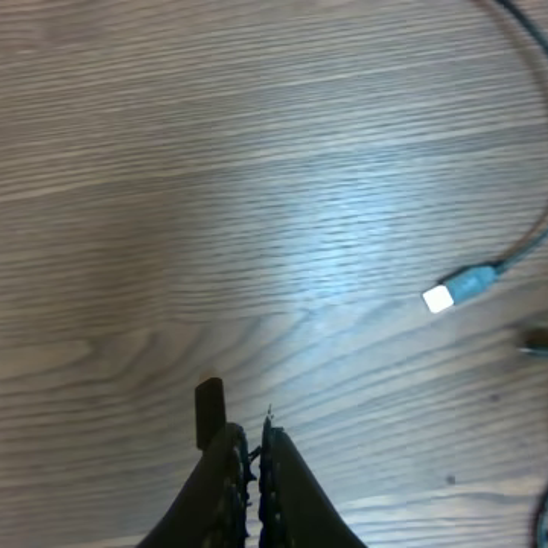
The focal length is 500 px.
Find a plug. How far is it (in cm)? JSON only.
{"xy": [475, 279], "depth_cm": 29.2}
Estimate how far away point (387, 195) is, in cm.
29.3
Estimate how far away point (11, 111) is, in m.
0.29
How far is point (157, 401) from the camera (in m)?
0.30
